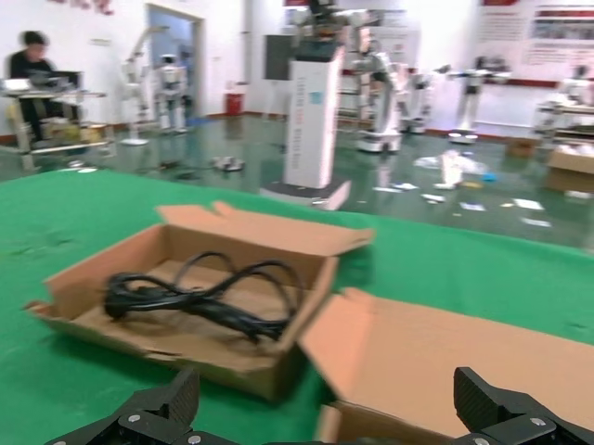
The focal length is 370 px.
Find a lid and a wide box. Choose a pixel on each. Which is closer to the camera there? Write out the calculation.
Lid: at (291, 235), depth ≈ 59.7 cm
Wide box: at (570, 173), depth ≈ 389.1 cm
Comparison: 59.7 < 389.1
Closer: lid
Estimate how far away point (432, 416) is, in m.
0.242
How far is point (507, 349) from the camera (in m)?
0.358
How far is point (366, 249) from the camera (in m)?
0.588
